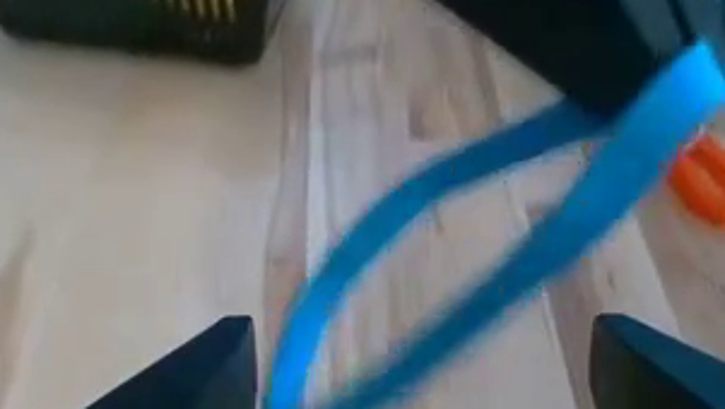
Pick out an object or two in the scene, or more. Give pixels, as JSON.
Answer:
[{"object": "band", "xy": [482, 246]}]

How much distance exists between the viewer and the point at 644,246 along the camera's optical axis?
0.998ft

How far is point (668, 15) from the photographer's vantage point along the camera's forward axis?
91mm

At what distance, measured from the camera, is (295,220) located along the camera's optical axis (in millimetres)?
307

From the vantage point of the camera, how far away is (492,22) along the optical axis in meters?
0.102

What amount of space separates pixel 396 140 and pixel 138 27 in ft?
0.431

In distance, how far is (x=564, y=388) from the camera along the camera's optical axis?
257mm

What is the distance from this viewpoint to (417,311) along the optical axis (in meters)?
0.277

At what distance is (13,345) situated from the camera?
0.855 feet

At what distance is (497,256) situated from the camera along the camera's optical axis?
0.297 metres

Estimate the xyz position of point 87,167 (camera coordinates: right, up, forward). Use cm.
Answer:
(-11.3, 1.5, 32.3)

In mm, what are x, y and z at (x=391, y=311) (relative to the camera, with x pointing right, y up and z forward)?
(10, -38, 277)

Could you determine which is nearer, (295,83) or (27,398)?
(27,398)

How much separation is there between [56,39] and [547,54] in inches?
13.13

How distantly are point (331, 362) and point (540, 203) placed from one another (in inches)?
4.49

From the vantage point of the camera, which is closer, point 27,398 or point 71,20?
point 27,398

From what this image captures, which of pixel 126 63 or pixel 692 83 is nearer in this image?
pixel 692 83

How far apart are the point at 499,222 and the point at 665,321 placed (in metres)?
0.071
